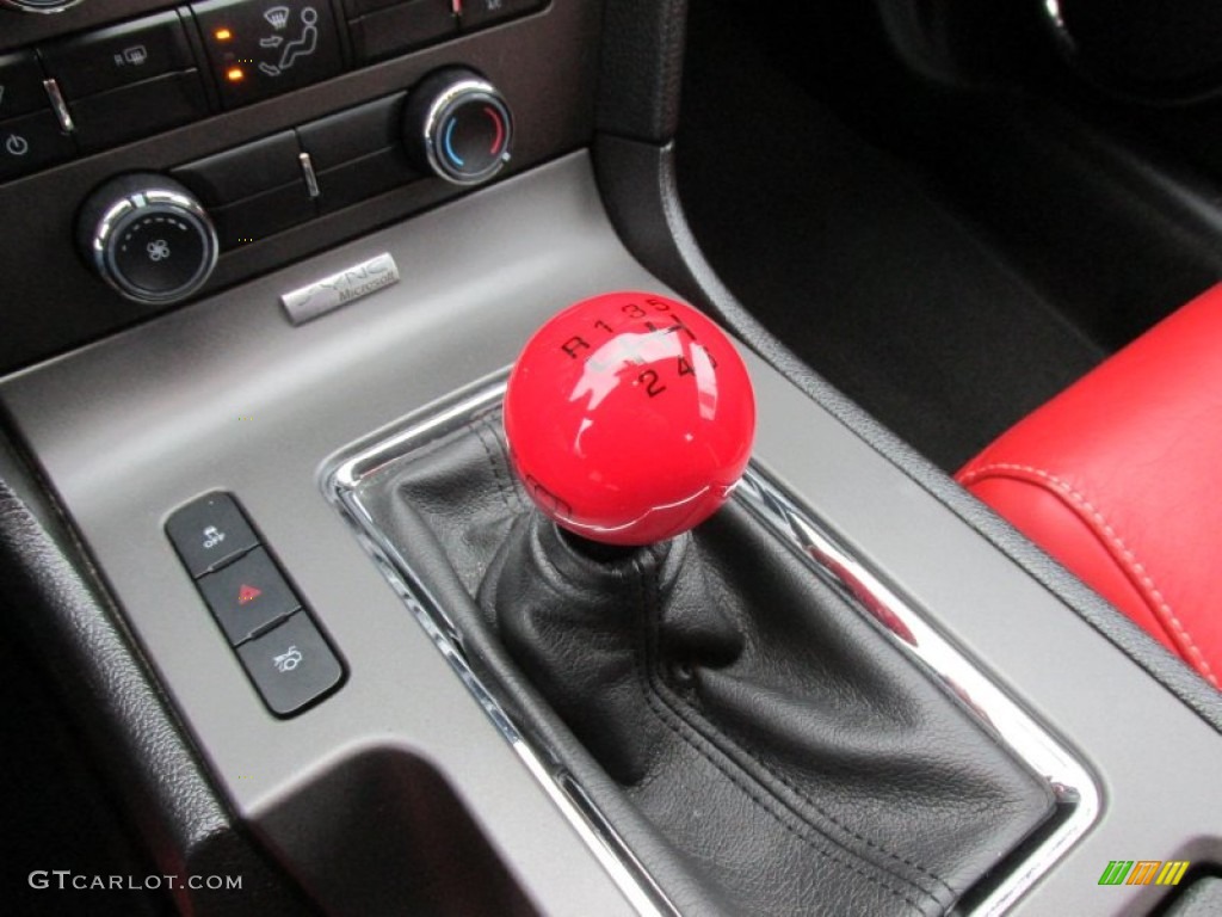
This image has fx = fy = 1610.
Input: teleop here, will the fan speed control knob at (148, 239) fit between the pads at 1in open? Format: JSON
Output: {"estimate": false}
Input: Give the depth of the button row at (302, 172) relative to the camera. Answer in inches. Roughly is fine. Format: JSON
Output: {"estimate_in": 20}
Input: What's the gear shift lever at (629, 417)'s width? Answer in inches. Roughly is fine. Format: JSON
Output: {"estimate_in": 2}
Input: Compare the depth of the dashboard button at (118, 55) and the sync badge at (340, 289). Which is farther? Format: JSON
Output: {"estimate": "sync badge"}
